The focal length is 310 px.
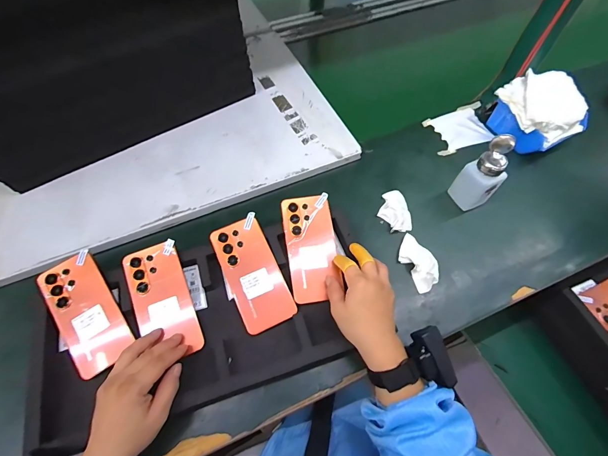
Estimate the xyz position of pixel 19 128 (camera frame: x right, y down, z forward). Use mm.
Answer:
(-424, -147, 470)

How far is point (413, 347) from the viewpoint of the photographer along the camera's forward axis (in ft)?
1.301

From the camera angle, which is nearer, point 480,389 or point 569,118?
point 569,118

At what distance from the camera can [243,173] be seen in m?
0.574

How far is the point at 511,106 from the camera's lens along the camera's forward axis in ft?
1.949

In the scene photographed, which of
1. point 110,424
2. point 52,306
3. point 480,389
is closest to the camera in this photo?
point 110,424

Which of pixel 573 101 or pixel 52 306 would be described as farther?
pixel 573 101

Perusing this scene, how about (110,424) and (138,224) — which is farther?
(138,224)

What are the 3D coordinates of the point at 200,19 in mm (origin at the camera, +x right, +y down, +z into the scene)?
(-178, -360, 549)

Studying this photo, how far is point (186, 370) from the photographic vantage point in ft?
1.332

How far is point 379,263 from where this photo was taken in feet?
1.494

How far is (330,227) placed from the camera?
0.505 meters

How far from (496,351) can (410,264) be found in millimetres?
411

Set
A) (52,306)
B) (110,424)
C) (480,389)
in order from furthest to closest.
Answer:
(480,389), (52,306), (110,424)

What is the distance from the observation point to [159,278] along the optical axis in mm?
457

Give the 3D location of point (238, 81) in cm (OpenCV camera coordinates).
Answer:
(-13.4, -30.0, 64.9)

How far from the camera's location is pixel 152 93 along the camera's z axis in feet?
2.091

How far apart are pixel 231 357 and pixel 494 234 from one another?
0.484 m

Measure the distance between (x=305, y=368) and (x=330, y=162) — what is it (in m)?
0.363

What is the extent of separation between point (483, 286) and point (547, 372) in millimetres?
357

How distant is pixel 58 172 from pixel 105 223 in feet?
0.484

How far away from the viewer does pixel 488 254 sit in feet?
1.750

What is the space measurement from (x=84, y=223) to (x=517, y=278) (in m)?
0.719
